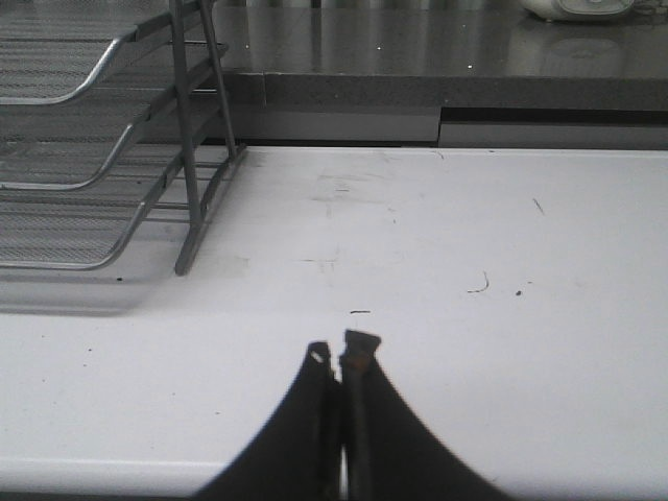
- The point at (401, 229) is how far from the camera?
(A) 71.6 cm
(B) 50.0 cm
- (B)
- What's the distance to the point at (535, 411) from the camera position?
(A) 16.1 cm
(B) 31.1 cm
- (B)
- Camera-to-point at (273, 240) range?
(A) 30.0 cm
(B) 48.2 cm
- (B)
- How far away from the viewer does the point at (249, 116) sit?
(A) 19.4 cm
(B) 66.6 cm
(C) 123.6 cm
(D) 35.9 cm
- (B)
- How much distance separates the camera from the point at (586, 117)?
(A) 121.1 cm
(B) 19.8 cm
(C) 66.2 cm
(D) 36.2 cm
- (C)
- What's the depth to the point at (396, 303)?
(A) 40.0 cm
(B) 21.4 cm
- (A)
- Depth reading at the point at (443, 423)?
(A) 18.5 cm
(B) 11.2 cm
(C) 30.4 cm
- (C)
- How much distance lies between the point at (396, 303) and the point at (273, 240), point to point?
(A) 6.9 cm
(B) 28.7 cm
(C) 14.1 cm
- (C)
